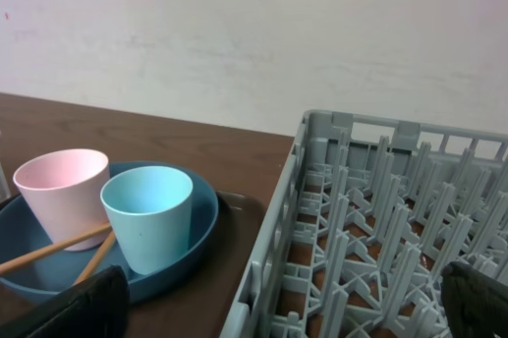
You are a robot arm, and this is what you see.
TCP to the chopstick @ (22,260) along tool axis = 4.8 in.
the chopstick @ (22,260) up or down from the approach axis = Down.
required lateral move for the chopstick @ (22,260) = Left.
